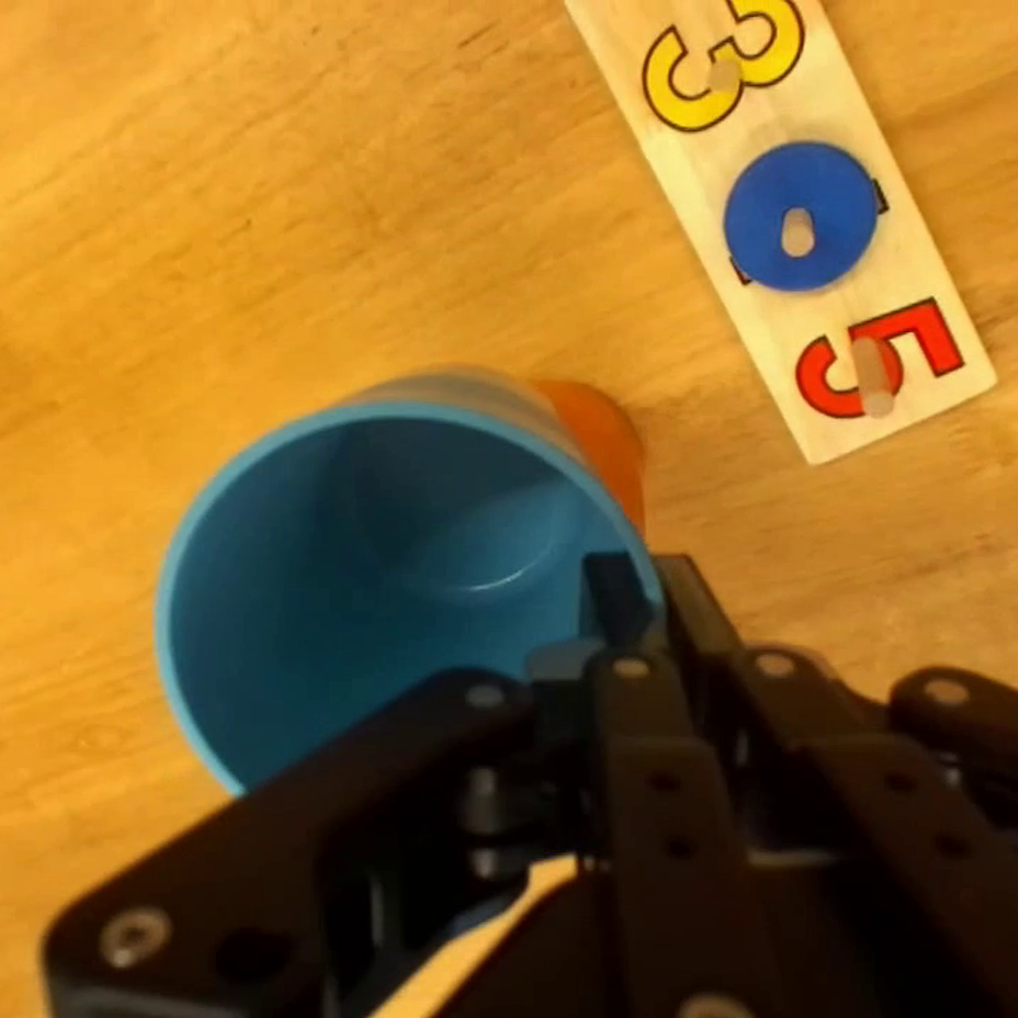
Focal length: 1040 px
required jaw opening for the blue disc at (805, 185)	4 centimeters
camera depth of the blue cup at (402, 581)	24 centimeters
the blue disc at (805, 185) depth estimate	26 centimeters
